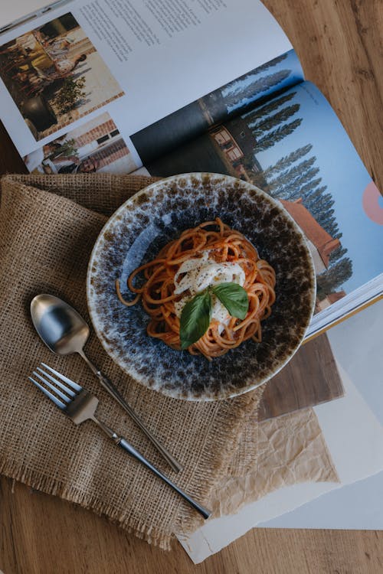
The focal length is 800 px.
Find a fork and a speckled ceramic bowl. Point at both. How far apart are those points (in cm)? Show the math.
Fork: at (86, 412), depth ≈ 76.3 cm
Speckled ceramic bowl: at (145, 243), depth ≈ 76.4 cm
Gap across the image ≈ 17.0 cm
Depth gap = 76.4 - 76.3 = 0.1 cm
Straight-line distance = √(gap across the image² + depth gap²) = √(17.0² + 0.1²) = 17.0 cm
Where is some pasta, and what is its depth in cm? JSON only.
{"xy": [194, 275], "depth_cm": 72.2}
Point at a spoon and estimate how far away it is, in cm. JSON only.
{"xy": [73, 340], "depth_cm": 76.2}
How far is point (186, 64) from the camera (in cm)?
79.2
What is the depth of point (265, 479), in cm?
81.8
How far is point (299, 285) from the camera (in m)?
0.741
